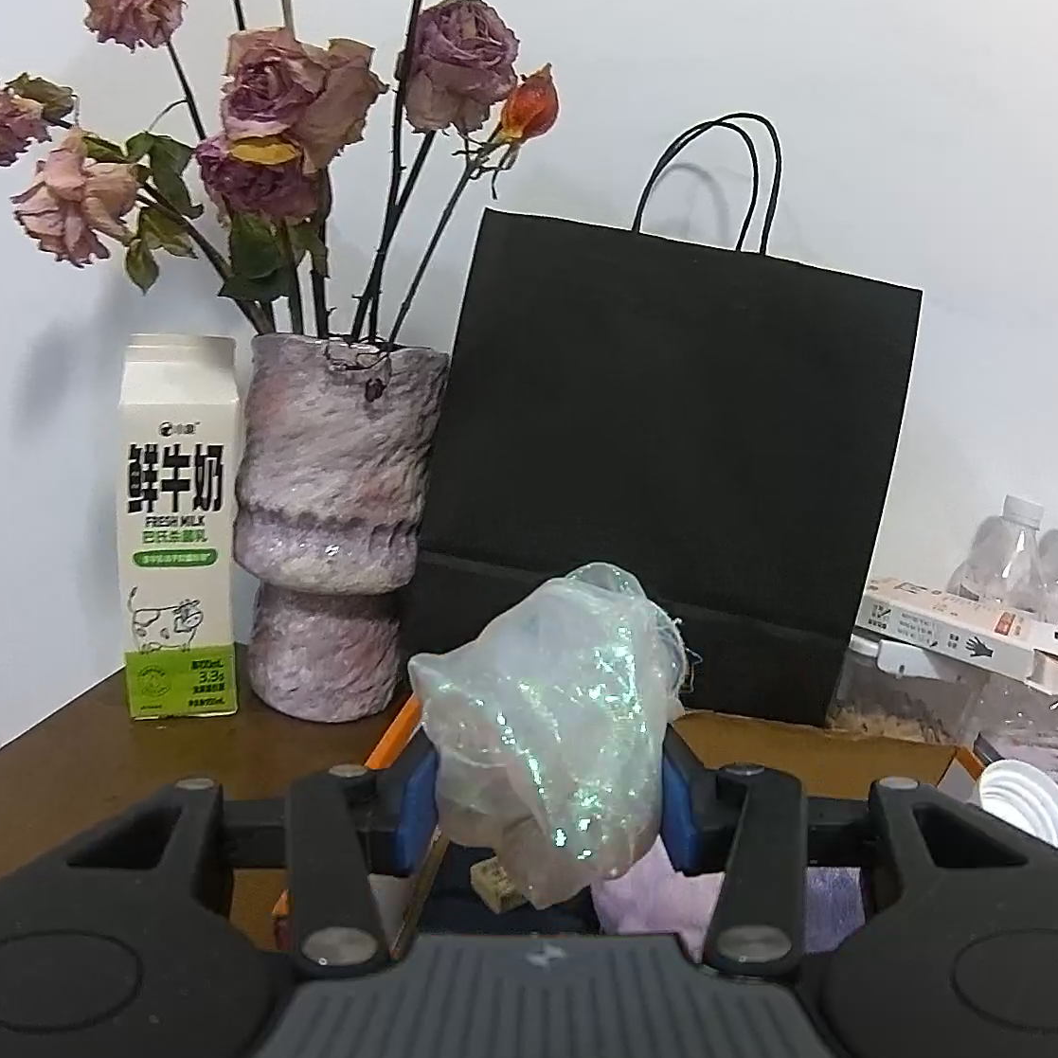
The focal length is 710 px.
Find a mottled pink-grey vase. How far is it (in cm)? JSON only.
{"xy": [333, 462], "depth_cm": 37.6}
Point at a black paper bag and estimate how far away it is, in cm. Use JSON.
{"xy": [686, 415], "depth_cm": 36.6}
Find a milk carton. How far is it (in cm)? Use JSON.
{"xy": [181, 432], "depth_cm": 35.2}
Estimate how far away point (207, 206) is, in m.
0.374
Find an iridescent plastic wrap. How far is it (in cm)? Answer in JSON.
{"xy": [549, 714], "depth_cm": 12.3}
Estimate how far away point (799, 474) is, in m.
0.360
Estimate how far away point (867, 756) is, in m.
0.380
